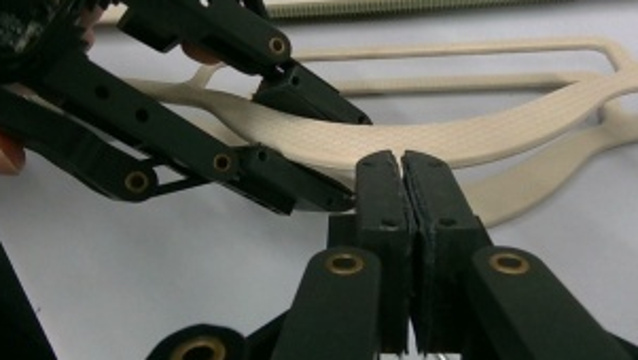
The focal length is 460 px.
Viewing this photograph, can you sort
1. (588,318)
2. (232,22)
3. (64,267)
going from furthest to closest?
(64,267)
(232,22)
(588,318)

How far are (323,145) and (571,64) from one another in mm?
129

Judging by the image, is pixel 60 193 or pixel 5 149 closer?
pixel 5 149

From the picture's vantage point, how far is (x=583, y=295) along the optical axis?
0.472ft

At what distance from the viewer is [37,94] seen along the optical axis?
11.0 cm

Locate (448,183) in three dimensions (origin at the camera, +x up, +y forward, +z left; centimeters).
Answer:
(-0.1, 8.7, -2.5)

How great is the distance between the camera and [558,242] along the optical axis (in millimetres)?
153

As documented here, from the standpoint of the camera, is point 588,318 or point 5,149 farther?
point 5,149

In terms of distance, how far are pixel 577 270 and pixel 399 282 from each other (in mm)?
103

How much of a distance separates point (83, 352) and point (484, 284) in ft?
0.521

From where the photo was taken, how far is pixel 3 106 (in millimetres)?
101

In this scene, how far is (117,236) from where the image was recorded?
192mm

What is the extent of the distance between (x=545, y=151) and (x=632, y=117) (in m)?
0.037

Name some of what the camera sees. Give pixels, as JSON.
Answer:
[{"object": "hanger", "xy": [514, 134]}]

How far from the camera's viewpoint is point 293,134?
12.8cm

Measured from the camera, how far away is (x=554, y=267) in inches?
5.89

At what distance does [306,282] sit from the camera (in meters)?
0.066

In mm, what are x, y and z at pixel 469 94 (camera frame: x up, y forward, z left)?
(36, 187, -63)
